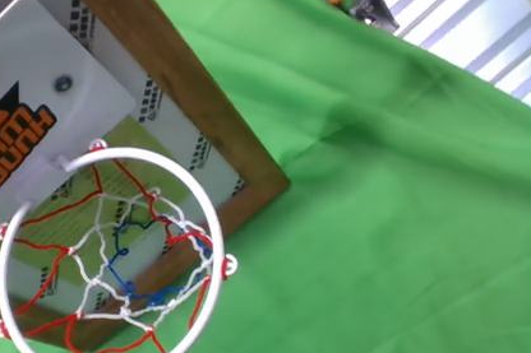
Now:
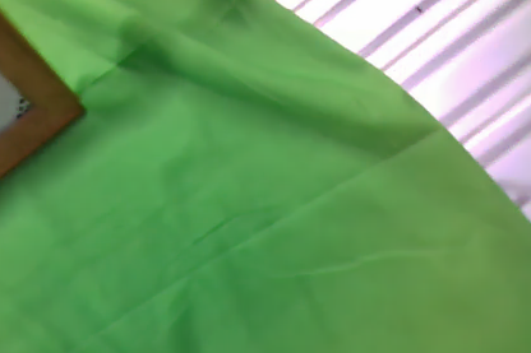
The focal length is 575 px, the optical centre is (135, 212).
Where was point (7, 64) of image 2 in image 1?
[238, 157]
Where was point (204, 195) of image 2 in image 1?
[414, 259]
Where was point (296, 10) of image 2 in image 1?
[495, 83]
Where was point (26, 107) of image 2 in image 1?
[241, 186]
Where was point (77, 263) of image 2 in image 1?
[289, 323]
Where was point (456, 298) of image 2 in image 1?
out of view
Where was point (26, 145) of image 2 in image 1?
[238, 219]
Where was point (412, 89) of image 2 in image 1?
out of view
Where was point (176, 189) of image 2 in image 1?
[385, 253]
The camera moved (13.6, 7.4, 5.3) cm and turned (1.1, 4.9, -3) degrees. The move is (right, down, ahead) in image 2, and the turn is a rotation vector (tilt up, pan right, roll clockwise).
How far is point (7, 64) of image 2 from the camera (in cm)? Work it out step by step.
In image 1: (238, 157)
Lens distortion: small
Without the rotation = (238, 157) rotated by (-1.1, -4.9, 3) degrees = (190, 173)
Disparity in x = 190 - 7 = 183 px
Pixels from centre = 190 - 135 = 55 px
Depth = (focal length × move right - pixels from centre × move ahead) / disparity = (575 × 13.6 - 55 × 5.3) / 183 = (7820 - 291.5) / 183 = 7528.5 / 183 = 41.1 cm
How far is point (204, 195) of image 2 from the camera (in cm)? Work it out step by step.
In image 1: (414, 259)
Lens distortion: small
Without the rotation = (414, 259) rotated by (-1.1, -4.9, 3) degrees = (353, 281)
Disparity in x = 353 - 204 = 149 px
Pixels from centre = 353 - 135 = 218 px
Depth = (focal length × move right - pixels from centre × move ahead) / disparity = (575 × 13.6 - 218 × 5.3) / 149 = (7820 - 1155.4) / 149 = 6664.6 / 149 = 44.7 cm
